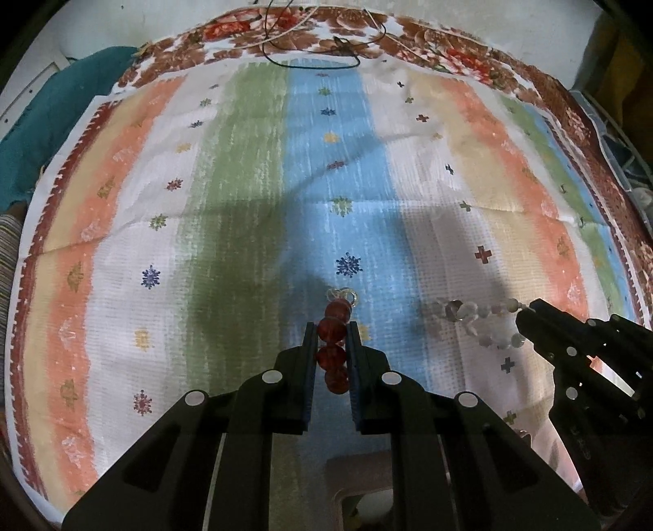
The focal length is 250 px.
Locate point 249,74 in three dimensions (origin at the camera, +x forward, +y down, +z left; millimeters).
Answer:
(334, -353, 148)

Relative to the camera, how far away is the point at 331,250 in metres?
0.216

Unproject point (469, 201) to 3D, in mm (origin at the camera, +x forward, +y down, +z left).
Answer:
(249, -77, -158)

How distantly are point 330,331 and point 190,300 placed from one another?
0.135 meters

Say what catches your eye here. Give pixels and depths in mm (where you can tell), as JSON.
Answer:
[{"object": "red bead bracelet", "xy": [336, 351]}, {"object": "teal cloth", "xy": [49, 123]}, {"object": "striped cloth", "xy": [245, 184], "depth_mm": 237}, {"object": "floral bedspread", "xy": [469, 53]}]

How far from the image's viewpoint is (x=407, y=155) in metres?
0.265

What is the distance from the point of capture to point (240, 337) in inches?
7.07

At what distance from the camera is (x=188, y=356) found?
16.7 centimetres

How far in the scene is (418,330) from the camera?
0.636 feet

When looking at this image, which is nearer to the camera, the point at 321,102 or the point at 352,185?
the point at 352,185

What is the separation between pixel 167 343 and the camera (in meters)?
0.168

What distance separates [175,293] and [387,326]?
0.181 metres

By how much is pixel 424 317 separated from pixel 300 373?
149 millimetres

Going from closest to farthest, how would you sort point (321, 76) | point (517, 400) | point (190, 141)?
point (517, 400), point (190, 141), point (321, 76)

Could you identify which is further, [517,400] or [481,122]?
[481,122]

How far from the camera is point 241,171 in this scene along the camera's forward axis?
0.243 meters

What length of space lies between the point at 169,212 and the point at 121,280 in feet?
0.283

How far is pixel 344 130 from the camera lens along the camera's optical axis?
280mm
